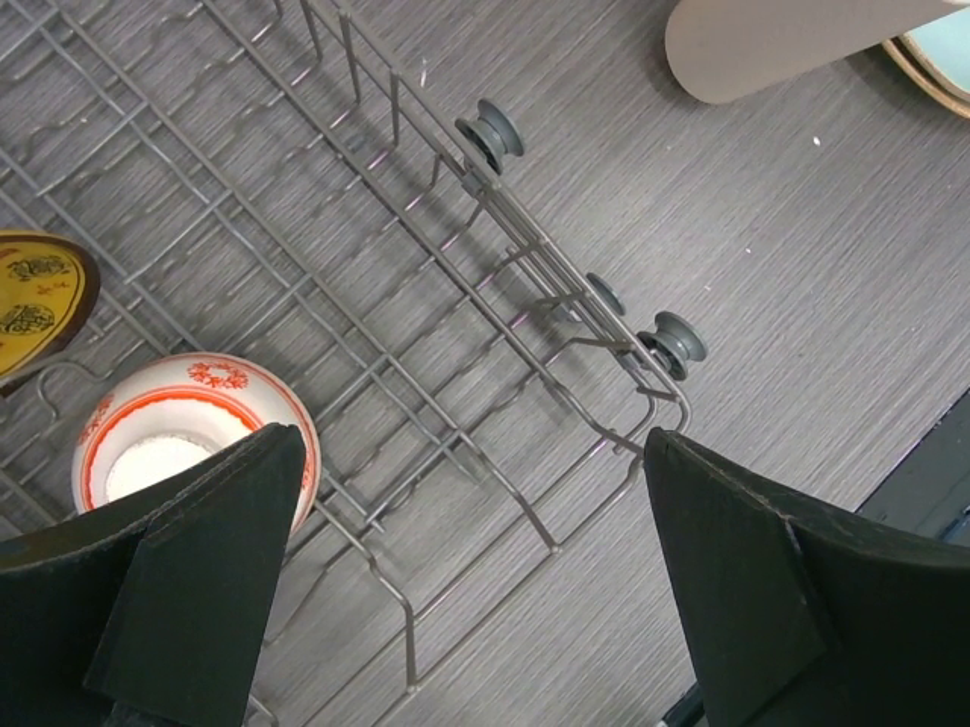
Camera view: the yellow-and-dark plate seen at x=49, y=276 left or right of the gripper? left
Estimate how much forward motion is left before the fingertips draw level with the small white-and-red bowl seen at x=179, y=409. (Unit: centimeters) 6.9
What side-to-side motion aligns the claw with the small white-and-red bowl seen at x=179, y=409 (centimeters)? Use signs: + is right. -12.8
